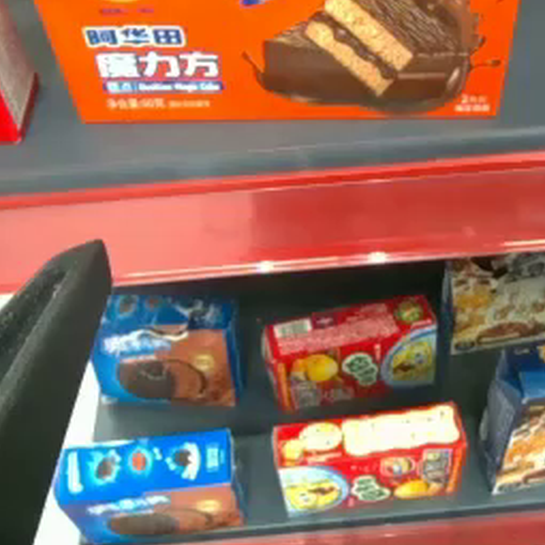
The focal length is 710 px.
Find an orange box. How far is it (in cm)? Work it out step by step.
Location: (231, 18)
Opposite edges: (43, 20), (514, 20)
Size in the image = 514 - 43 = 471 px
True size ≈ 16.8 cm
Distance = focal length × true size / size in the image = 710 × 16.8 / 471 = 25.3 cm
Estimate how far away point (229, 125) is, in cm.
28.6
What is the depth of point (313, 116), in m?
0.285
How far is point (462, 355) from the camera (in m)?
0.666
